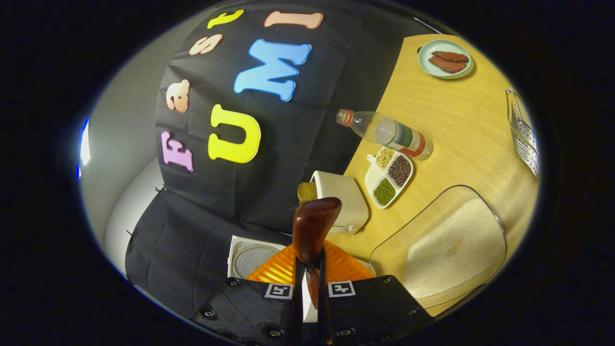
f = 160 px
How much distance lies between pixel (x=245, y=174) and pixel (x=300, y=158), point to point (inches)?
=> 13.1 in
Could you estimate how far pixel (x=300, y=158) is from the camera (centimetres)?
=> 76.0 cm
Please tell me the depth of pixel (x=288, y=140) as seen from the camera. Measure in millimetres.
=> 707 mm
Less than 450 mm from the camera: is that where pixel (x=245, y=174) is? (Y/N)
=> N
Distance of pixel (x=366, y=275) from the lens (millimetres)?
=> 75 mm
